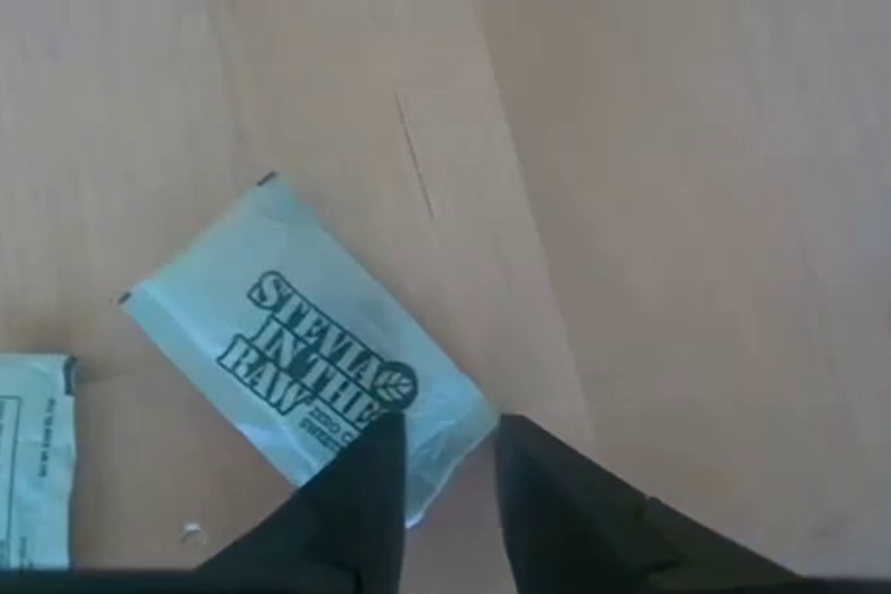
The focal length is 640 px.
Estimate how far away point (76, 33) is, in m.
0.111
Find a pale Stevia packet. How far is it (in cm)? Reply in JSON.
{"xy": [264, 311], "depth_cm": 10.9}
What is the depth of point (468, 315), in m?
0.111
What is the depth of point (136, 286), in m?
0.108
